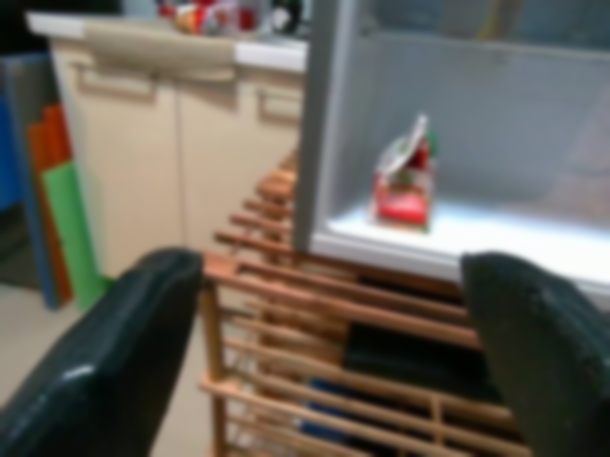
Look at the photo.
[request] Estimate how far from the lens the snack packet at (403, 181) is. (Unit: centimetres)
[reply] 39.6
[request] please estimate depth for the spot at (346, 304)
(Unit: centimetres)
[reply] 35.8
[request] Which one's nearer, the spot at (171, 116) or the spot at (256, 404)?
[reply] spot at (256, 404)
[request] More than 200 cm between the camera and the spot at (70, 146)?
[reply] No
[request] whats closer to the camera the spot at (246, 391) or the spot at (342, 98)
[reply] spot at (342, 98)
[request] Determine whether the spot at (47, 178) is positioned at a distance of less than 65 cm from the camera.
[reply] No
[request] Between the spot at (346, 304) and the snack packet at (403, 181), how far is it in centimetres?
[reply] 13.9
